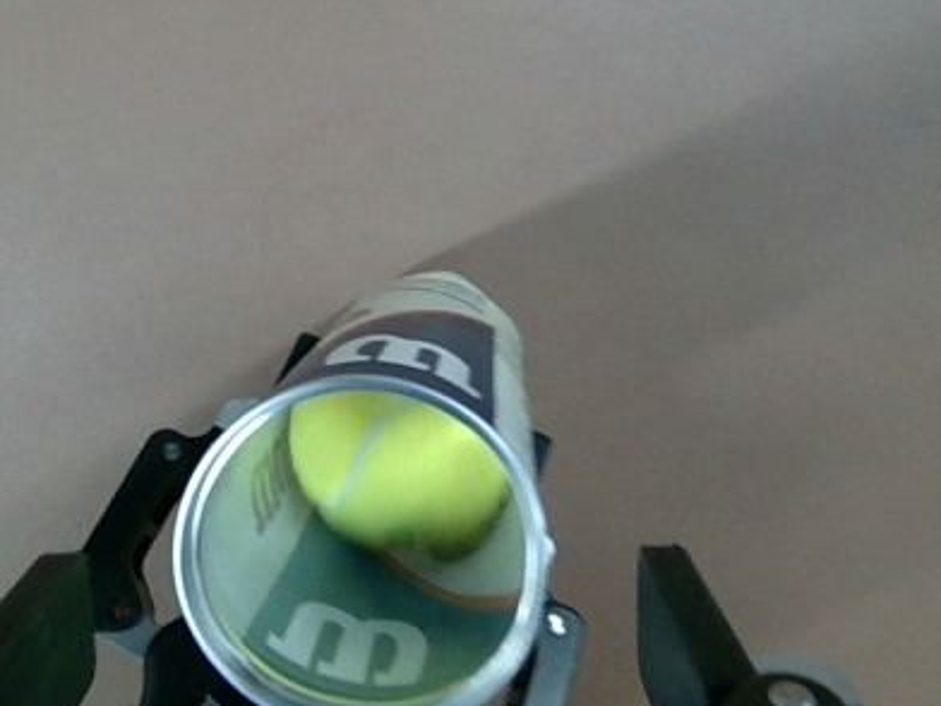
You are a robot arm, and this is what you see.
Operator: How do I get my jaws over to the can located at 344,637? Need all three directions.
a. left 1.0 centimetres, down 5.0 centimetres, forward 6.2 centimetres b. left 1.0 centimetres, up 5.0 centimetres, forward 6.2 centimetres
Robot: a.
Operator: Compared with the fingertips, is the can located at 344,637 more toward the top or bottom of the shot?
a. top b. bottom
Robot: b.
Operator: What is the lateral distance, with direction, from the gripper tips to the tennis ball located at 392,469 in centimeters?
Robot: Right 0.2 centimetres
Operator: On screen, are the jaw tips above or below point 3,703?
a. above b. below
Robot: a.
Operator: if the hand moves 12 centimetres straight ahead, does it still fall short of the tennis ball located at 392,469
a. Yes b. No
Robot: b.
